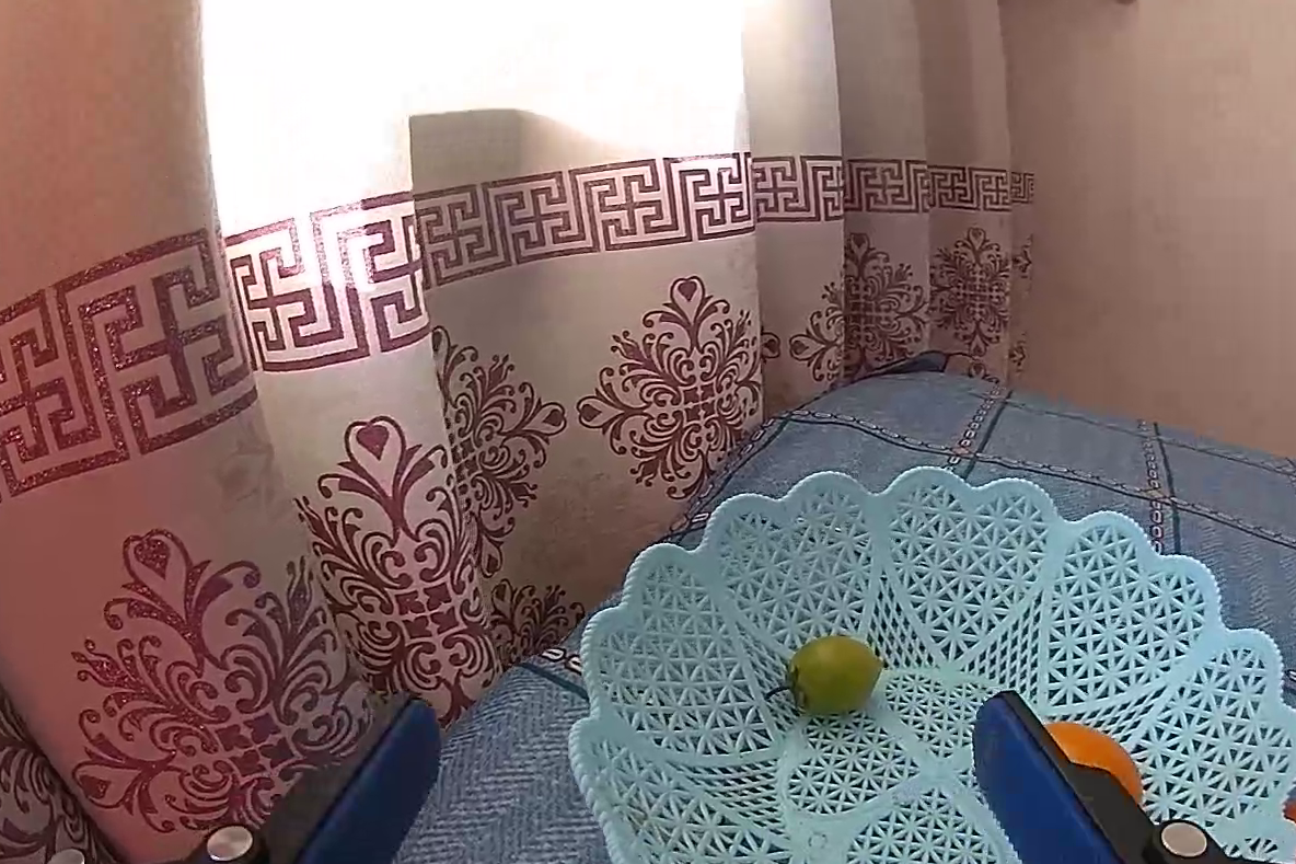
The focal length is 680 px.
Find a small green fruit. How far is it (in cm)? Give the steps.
Pixel: (835, 672)
Edges: (808, 715), (849, 636)
Span in the image = sqrt((849 - 808)^2 + (715 - 636)^2) = 89 px
Physical span: about 3.0 cm
Distance from the camera = focal length * physical span / span in the image = 680 * 3.0 / 89 = 22.9 cm
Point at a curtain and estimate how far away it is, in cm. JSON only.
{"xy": [293, 451], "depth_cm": 20.1}
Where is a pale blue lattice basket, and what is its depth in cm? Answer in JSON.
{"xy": [928, 848], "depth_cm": 17.4}
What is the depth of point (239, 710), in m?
0.160
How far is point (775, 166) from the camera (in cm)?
43.7
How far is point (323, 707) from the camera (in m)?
0.185
